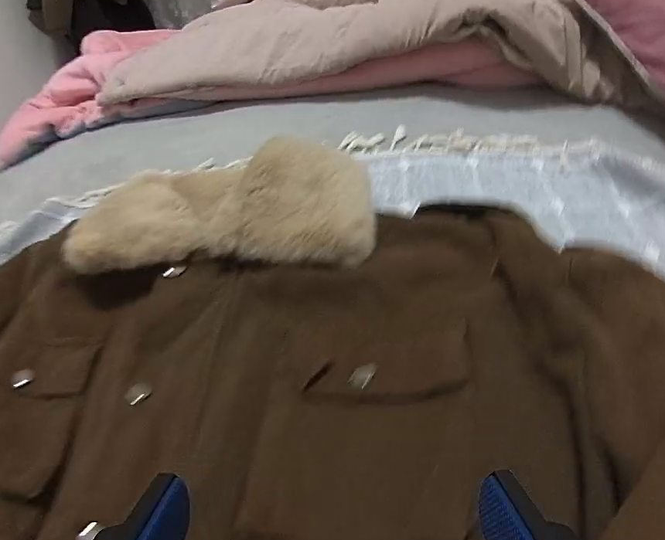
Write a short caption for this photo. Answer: A brown button-up coat spread out on a bed in front of a gripper.
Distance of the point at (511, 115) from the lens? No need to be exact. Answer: The camera is 52 cm from the point at (511, 115).
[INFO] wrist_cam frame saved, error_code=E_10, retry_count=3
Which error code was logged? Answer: The logged error code was E_10.
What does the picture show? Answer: A brown coat with a fluffy beige collar is laid out on a bed, with pink and beige bedding behind it and two gripper tips at the bottom edge.
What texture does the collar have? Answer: The collar has a soft, fluffy, fur-like texture.
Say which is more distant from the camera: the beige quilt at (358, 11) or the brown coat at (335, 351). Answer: I think the beige quilt.
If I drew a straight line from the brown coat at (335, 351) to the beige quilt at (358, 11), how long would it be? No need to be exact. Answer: roughly 51 cm
